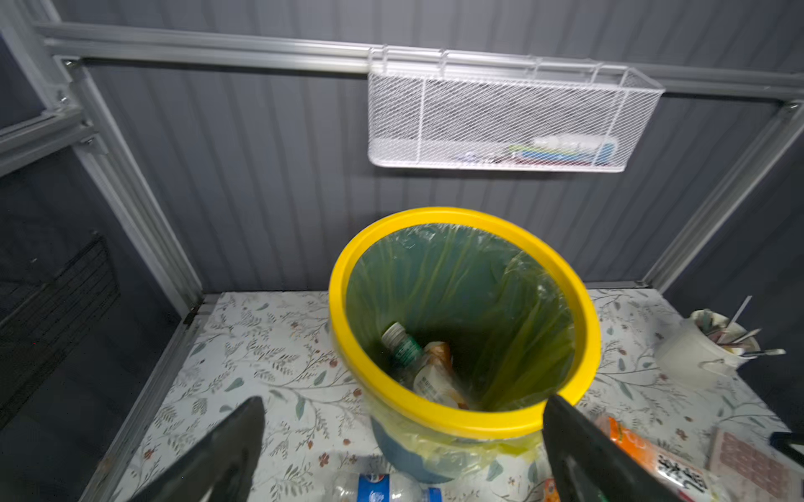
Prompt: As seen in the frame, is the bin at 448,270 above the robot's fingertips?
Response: Yes.

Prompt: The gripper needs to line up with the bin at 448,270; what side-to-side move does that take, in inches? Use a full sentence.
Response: To line the gripper up with the bin at 448,270, it needs to move 3.0 inches right.

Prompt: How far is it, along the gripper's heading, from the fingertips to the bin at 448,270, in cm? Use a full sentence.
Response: Along the tool axis, the bin at 448,270 sits beyond the tool tip by 32.3 centimeters.

